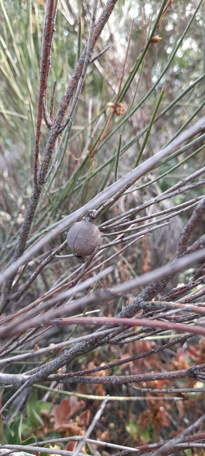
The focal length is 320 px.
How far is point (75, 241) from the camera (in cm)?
17.5
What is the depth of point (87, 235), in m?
0.173
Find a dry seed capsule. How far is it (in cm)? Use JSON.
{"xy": [84, 237], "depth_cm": 17.3}
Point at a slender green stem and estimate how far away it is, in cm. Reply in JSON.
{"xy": [150, 127], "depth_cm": 21.3}
